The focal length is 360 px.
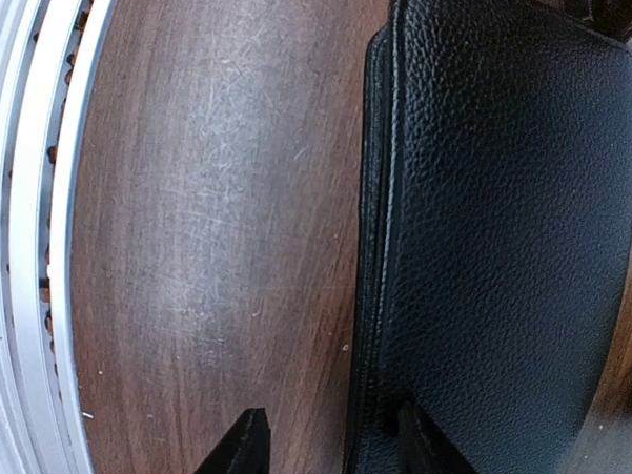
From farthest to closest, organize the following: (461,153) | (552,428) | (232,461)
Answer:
(552,428) > (461,153) > (232,461)

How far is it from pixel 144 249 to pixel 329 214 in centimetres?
7.1

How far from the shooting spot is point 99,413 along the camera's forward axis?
0.455 ft

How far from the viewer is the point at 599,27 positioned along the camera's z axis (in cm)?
9.2

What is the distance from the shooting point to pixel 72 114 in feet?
0.387

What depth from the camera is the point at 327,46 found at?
112mm

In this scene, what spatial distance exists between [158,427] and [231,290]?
0.081 m

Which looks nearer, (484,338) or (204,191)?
(484,338)

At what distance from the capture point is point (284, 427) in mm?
134

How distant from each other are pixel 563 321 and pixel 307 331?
91mm

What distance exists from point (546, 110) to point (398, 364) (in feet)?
0.281

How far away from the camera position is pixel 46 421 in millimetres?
143

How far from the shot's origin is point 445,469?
0.194ft

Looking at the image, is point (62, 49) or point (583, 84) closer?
point (583, 84)

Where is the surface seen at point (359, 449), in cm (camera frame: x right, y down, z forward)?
(1.4, 7.1, 10.4)

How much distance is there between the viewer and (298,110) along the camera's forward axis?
11.6cm

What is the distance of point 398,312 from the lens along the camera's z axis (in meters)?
0.093

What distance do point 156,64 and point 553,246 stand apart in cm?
15.0

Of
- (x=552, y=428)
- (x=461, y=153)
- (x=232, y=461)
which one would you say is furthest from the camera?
(x=552, y=428)

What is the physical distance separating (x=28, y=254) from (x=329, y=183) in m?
0.140

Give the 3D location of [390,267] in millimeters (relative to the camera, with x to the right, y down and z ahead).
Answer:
(19, 8, 92)

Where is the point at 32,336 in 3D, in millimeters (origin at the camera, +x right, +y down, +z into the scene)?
(-142, 50, 134)

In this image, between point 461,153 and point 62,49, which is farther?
point 62,49
